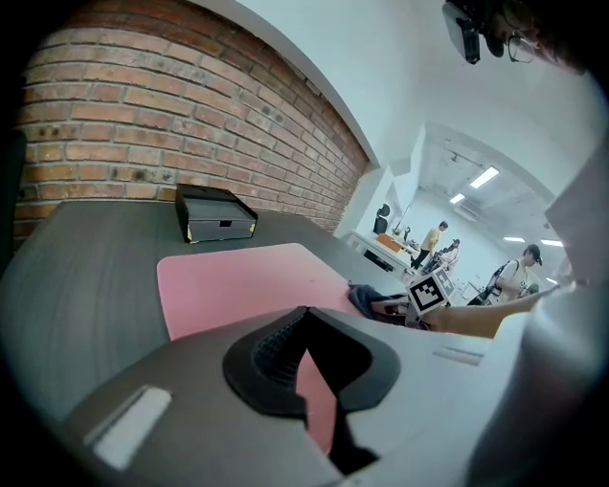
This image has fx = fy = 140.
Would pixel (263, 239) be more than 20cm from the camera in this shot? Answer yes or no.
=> Yes
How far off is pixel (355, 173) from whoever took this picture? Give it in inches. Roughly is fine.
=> 47in
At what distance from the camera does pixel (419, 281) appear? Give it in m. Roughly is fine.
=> 0.23m
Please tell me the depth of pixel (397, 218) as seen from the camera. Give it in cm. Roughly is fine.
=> 367cm
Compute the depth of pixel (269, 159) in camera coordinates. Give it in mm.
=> 598mm
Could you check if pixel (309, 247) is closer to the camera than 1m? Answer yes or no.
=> Yes
